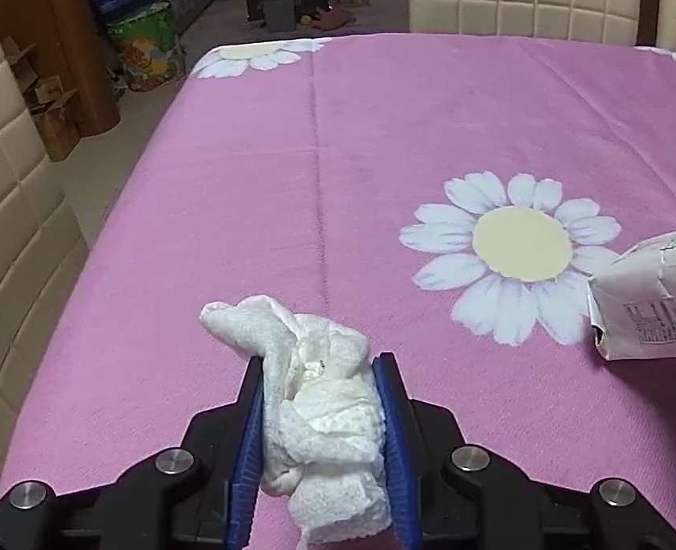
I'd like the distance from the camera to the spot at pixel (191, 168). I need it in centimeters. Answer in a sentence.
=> The spot at pixel (191, 168) sits about 34.0 centimeters away.
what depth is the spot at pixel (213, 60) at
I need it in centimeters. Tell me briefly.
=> About 50.6 centimeters from the camera.
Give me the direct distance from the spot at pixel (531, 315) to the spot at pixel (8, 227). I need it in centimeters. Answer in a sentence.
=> My estimate is 51.0 centimeters.
